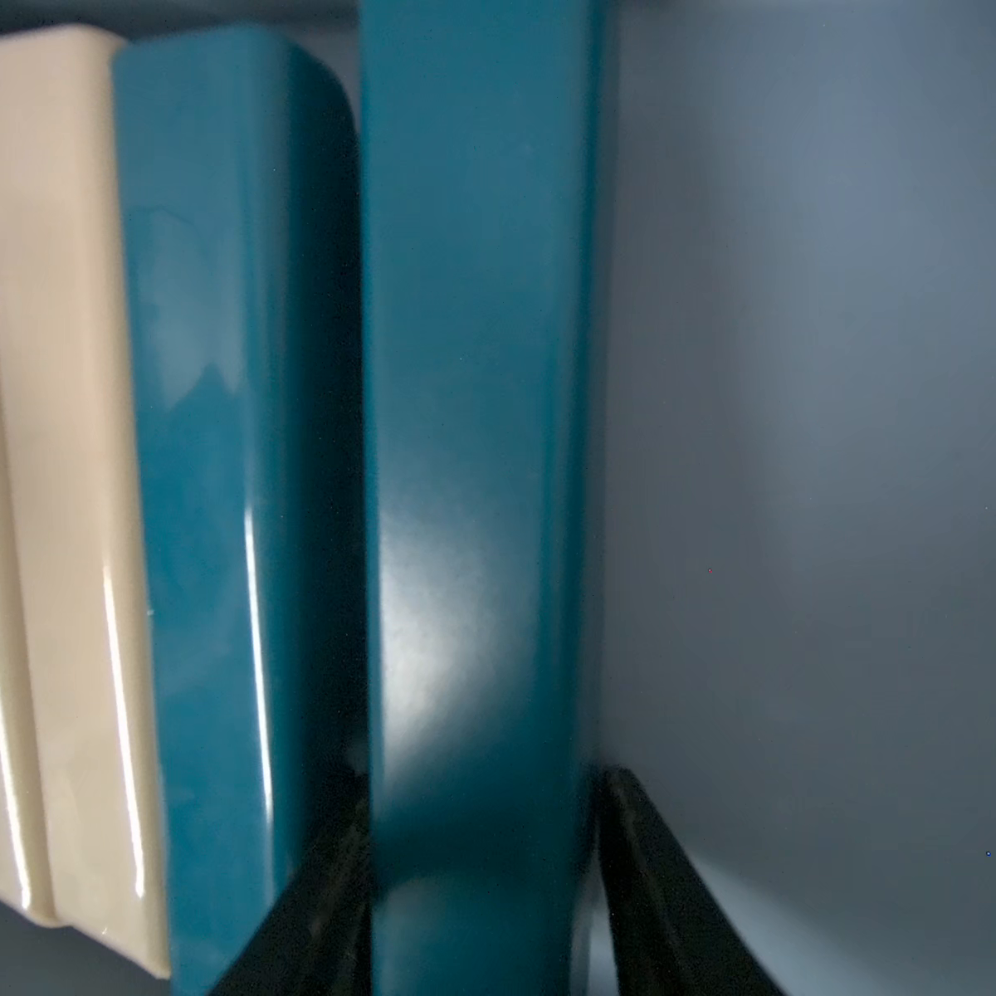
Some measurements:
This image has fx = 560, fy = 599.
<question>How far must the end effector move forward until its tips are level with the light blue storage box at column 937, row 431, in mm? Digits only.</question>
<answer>12</answer>
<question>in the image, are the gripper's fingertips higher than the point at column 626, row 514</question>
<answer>no</answer>
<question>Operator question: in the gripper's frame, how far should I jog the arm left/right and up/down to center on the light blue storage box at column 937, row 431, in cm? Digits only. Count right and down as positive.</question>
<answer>(6.0, -6.0)</answer>
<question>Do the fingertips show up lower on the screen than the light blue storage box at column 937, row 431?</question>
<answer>yes</answer>
